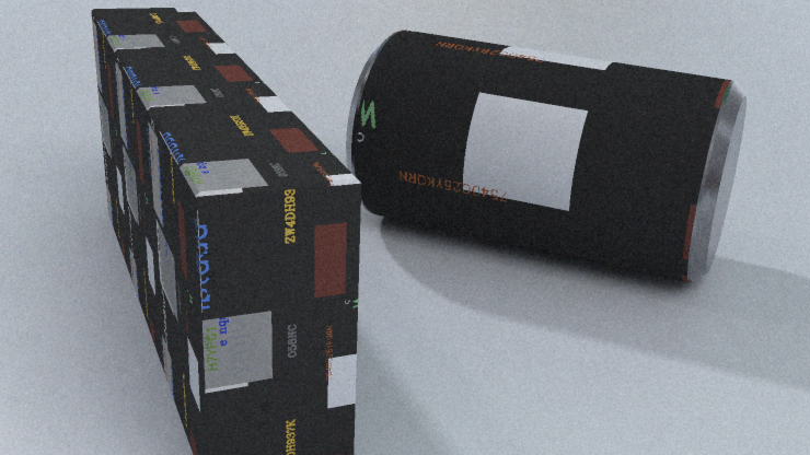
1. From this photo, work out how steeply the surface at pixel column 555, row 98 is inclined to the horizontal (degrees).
approx. 40 degrees
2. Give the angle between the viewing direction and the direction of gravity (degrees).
approx. 67 degrees
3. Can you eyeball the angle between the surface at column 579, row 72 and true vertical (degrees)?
approx. 72 degrees
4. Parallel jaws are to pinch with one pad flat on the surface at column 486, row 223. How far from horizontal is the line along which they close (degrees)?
approx. 35 degrees
